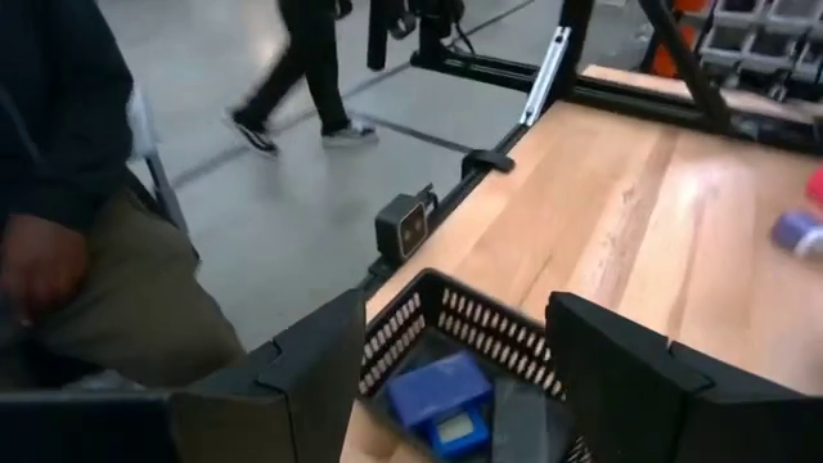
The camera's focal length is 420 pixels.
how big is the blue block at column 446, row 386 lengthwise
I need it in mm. Best guess, 61 mm.
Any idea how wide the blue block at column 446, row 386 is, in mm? It measures about 33 mm.
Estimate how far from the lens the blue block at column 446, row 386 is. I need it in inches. Close to 10.5 in.
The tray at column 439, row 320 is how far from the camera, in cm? It's 32.7 cm away.
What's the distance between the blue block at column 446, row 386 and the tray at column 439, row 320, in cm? Close to 6.7 cm.
